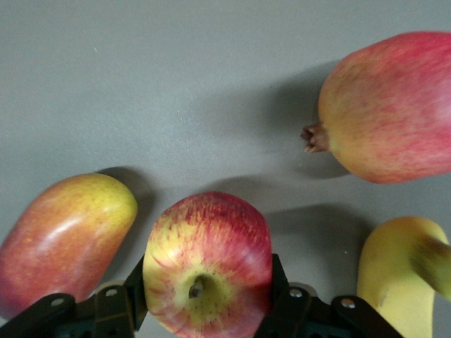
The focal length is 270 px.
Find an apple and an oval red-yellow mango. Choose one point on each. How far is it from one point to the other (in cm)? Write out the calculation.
Apple: at (208, 261), depth ≈ 12.0 cm
Oval red-yellow mango: at (63, 240), depth ≈ 15.6 cm
Gap in the image plane ≈ 8.6 cm
Depth gap = 15.6 − 12.0 = 3.6 cm
Total distance = √(gap in the image plane² + depth gap²) = √(8.6² + 3.6²) = 9.3 cm
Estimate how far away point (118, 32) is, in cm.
18.4
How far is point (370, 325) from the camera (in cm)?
9.2
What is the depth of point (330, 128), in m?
0.136
